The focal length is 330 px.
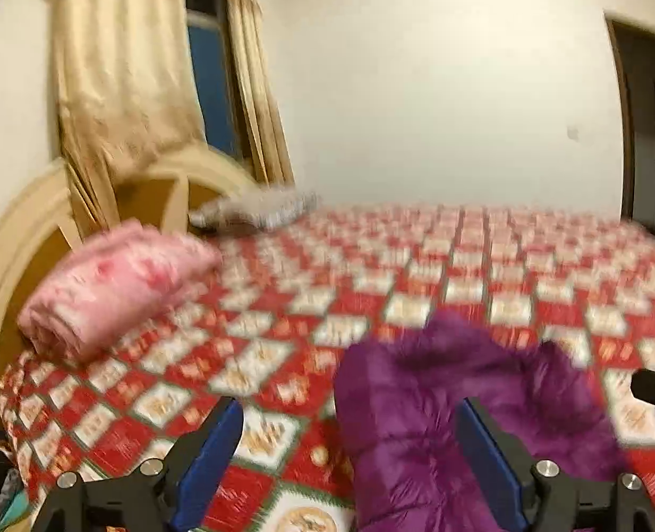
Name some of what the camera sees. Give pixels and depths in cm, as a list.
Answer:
- folded pink blanket (116, 286): 62.8 cm
- grey pillow (254, 209): 135.5 cm
- bed (504, 276): 65.0 cm

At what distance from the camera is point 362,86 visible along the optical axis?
208.7 cm

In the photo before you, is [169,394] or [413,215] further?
[413,215]

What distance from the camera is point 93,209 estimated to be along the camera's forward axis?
91.6 cm

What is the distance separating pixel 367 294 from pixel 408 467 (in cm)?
46.6

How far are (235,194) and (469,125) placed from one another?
1578 mm

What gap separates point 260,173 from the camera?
191.4cm

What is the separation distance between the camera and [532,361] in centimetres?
28.1

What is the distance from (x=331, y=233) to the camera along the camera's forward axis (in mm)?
1200

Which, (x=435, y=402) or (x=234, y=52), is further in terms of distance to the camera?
(x=234, y=52)

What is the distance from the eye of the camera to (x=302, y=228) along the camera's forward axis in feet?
4.514

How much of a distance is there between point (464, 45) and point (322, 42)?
1.008m

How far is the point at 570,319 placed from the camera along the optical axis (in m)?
0.447

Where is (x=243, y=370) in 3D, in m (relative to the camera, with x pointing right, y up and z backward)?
(-0.131, -0.157, -0.471)

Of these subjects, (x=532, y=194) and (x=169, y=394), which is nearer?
(x=169, y=394)

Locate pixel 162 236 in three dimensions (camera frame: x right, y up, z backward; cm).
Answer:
(-51.3, 10.7, -93.0)

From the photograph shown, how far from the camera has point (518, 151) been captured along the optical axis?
187.6cm

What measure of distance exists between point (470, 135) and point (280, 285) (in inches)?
73.46
